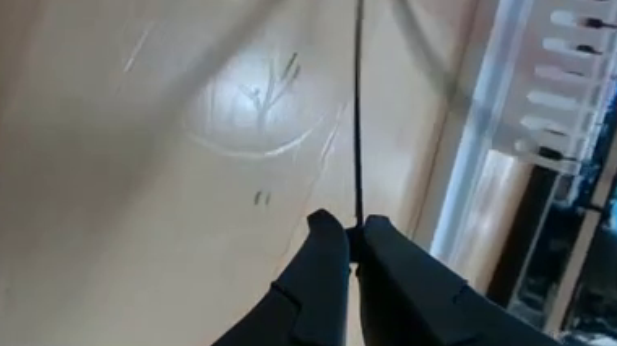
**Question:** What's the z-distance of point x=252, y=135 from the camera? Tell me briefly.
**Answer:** About 12.4 centimetres from the camera.

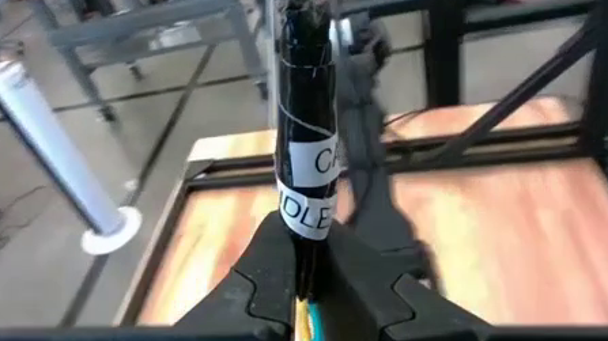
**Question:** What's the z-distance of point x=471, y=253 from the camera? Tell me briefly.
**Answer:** About 67.2 centimetres from the camera.

